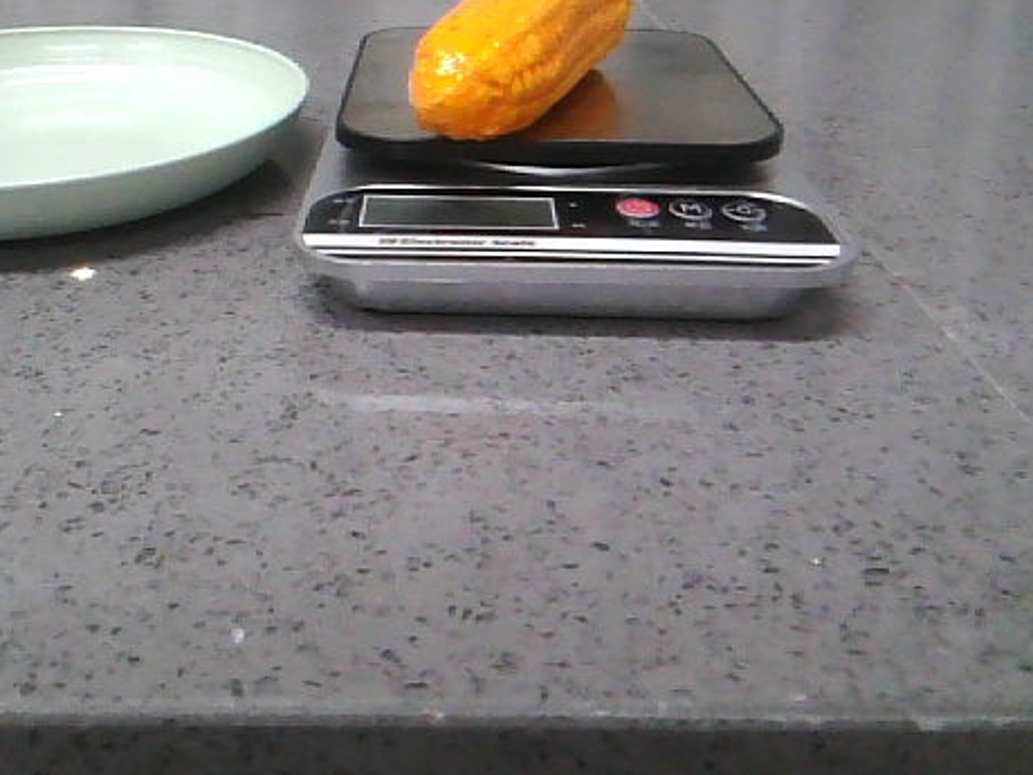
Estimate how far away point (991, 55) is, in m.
0.78
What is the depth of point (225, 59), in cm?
46.4
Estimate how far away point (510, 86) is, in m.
0.30
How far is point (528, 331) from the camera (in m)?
0.29
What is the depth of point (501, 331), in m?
0.29
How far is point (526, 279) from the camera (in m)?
0.28
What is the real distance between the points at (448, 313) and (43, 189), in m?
0.12
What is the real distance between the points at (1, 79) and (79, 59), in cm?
3.4
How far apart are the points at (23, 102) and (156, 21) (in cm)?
37.3
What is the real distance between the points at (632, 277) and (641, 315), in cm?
1.7
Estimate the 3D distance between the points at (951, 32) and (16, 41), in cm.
67.1
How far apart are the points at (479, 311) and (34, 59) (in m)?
0.28
